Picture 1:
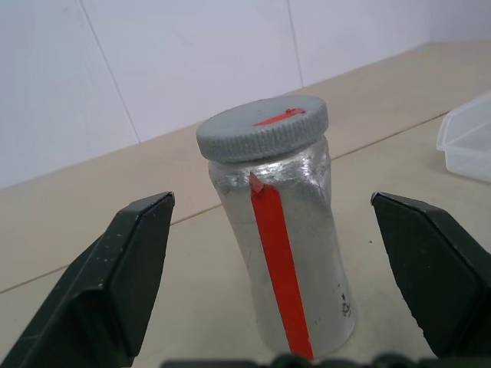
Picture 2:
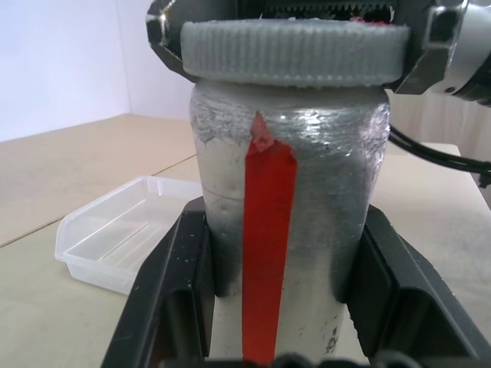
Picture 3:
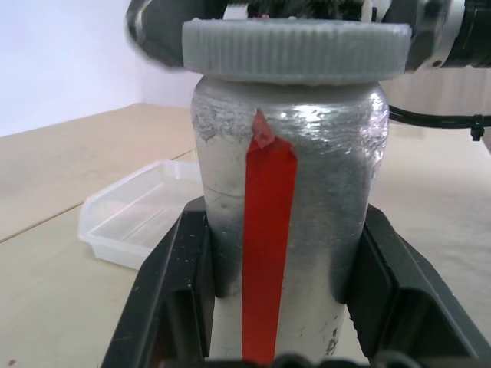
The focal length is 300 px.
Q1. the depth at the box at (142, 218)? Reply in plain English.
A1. Maybe 0.269 metres.

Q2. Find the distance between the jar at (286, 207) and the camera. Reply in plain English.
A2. It's roughly 0.061 metres from the lens.

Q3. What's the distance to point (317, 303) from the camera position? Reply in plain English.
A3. That's 0.075 metres.

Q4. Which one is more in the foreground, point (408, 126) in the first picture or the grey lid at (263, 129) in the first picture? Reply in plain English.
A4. Going with the grey lid at (263, 129) in the first picture.

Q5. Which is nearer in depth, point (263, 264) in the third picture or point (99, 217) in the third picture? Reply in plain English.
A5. It's point (263, 264) in the third picture.

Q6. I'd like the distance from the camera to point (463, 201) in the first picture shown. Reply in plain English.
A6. Maybe 0.204 metres.

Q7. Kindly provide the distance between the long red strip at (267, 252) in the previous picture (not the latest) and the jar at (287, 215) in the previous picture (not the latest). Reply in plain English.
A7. Estimated: 0.009 metres.

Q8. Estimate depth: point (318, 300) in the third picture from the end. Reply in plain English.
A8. I'd estimate 0.126 metres.

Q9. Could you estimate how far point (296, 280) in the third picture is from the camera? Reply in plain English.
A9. The depth is 0.070 metres.

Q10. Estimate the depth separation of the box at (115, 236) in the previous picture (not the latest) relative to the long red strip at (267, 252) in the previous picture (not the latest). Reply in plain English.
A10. 0.190 metres farther.

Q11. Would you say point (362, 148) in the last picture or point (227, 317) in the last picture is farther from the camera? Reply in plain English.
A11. Point (227, 317) in the last picture is further away.

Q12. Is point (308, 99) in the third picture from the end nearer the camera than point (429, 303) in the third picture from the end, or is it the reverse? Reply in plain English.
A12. That's point (429, 303) in the third picture from the end.

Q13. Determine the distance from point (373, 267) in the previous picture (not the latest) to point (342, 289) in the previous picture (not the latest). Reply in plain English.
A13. 0.015 metres or so.

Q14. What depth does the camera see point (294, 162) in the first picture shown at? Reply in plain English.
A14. 0.100 metres, roughly.

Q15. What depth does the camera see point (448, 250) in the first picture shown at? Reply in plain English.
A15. The depth is 0.066 metres.

